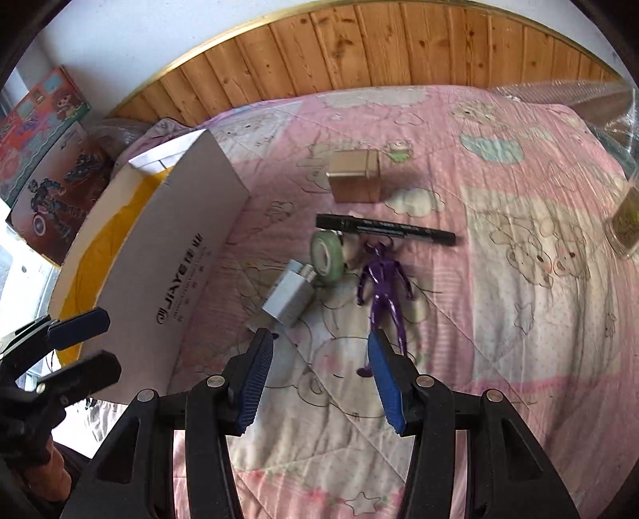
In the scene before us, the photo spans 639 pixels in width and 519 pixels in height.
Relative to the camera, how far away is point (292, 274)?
21.4 cm

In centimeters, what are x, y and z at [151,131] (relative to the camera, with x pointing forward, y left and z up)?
(54.5, 52.9, 44.0)

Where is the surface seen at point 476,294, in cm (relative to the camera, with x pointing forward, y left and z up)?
(18.6, -13.9, -2.1)

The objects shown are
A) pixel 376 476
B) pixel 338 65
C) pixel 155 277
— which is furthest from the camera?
pixel 338 65

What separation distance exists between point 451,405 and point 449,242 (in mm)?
182

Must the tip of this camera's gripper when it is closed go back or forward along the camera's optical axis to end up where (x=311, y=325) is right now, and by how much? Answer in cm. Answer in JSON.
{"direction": "forward", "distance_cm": 8.6}

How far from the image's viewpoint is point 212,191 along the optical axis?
0.258 meters

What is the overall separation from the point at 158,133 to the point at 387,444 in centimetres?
89.5

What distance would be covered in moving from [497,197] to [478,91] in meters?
0.352

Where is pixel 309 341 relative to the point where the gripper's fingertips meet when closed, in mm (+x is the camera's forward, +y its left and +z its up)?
(80, 10, -25)

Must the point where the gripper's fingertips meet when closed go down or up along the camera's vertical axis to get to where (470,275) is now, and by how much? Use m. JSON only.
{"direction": "up", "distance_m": 0.032}

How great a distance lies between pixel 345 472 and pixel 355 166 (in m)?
0.282

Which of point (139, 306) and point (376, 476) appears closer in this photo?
point (376, 476)

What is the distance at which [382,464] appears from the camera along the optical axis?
0.467 feet

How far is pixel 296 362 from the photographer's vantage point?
20.2cm

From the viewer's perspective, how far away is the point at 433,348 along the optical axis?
0.176 meters

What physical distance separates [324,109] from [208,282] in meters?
0.387

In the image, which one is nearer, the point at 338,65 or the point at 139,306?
the point at 139,306

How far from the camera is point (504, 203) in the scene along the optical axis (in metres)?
0.217

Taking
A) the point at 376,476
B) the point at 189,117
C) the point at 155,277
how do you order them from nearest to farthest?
the point at 376,476 → the point at 155,277 → the point at 189,117

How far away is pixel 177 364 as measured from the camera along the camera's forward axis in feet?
0.755

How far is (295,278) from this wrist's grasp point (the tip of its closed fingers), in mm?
89

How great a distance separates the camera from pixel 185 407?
0.065m

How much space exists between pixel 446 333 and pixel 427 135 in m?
0.287

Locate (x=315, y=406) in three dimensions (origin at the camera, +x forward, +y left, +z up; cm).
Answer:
(18.0, 0.3, -11.1)

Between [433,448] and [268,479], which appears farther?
[268,479]

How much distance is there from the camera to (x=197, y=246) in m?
0.248
